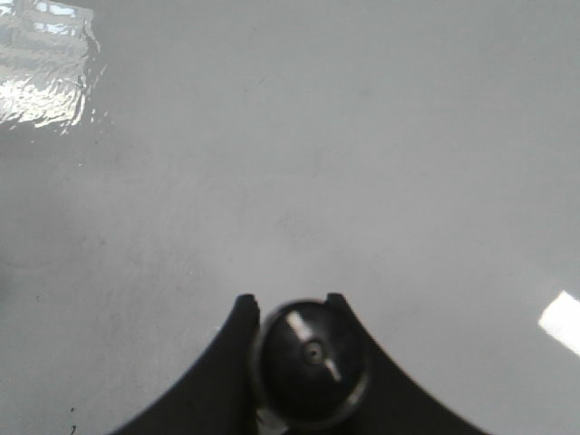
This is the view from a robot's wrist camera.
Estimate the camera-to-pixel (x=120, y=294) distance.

229mm from the camera.

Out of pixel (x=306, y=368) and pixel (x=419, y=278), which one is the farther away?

The more distant is pixel (x=419, y=278).

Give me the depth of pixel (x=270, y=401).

75mm.

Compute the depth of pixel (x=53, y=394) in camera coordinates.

Approximately 213mm.

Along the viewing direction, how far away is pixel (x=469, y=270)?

200mm.

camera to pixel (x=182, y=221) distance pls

The camera is 236mm from pixel (x=182, y=221).

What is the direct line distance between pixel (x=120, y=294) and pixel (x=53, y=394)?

About 54mm apart.

